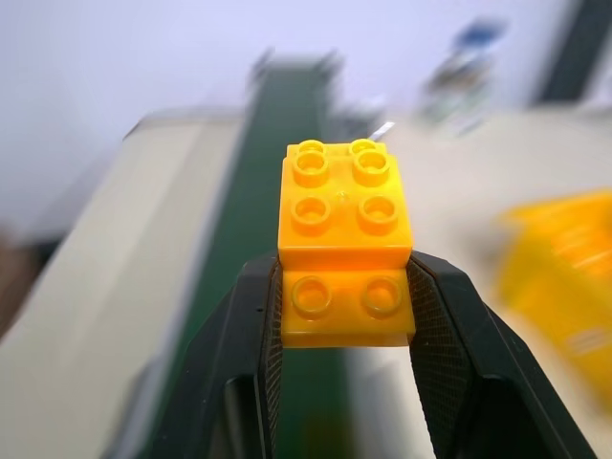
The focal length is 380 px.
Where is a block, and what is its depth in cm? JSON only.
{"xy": [346, 240], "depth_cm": 9.2}
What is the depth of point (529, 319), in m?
0.253
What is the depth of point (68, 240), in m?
0.346
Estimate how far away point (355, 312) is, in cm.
8.9
